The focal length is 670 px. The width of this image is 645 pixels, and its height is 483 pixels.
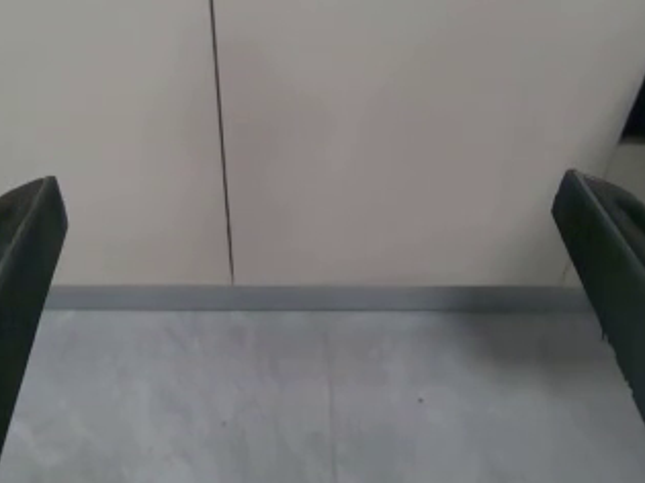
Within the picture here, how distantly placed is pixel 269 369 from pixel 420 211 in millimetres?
297

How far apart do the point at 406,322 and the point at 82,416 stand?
453 millimetres

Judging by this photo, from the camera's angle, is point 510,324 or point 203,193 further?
point 510,324

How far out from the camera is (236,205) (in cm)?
74.1

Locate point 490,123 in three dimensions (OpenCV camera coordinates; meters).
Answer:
(0.169, -0.120, 0.684)

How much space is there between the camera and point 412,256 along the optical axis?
82.5cm

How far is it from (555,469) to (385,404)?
21.3cm

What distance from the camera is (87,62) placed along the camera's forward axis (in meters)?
0.593

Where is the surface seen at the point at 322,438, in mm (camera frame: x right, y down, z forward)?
(-2, 244, 824)

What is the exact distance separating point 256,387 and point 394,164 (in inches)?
13.85

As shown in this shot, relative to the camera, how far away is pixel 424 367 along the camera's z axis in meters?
0.898

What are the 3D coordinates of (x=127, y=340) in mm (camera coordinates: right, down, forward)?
(-269, 137, 893)

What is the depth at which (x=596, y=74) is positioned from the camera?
650mm

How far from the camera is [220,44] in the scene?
59.4cm

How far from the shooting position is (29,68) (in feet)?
1.945

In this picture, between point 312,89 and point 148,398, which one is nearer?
point 312,89

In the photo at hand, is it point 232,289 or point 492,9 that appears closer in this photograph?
point 492,9

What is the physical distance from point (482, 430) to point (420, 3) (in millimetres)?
530

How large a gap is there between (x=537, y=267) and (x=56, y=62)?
2.015ft

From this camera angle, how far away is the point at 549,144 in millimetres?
710

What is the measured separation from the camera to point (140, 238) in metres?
0.767
